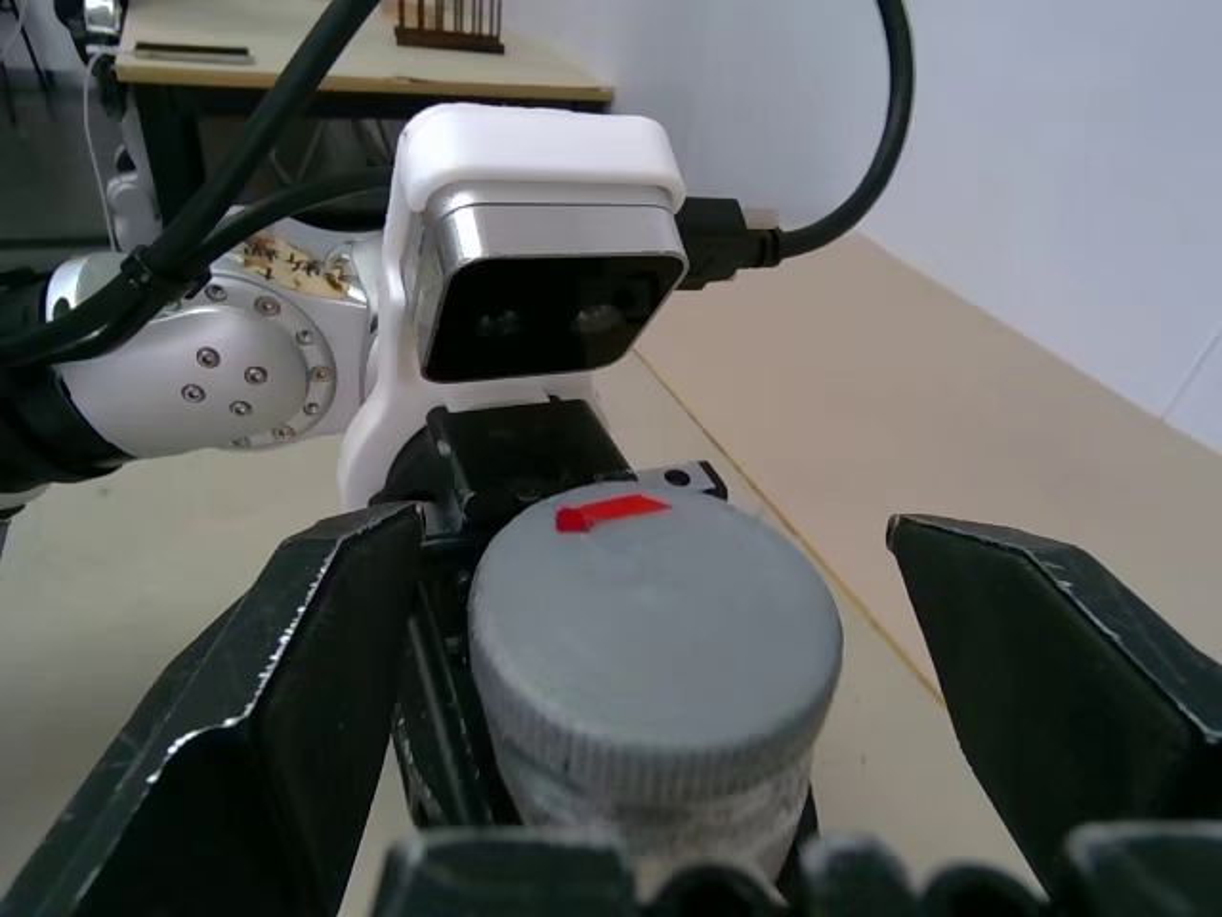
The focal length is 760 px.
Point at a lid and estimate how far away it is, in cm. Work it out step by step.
Position in the image: (653, 619)
Opposite edges: (472, 642), (841, 642)
Span in the image = 841 - 472 = 369 px
Physical span ≈ 4.6 cm
Depth = focal length * physical span / span in the image = 760 * 4.6 / 369 = 9.5 cm
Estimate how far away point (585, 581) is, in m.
0.096
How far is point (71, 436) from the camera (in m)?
0.206
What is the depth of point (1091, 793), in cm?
6.6
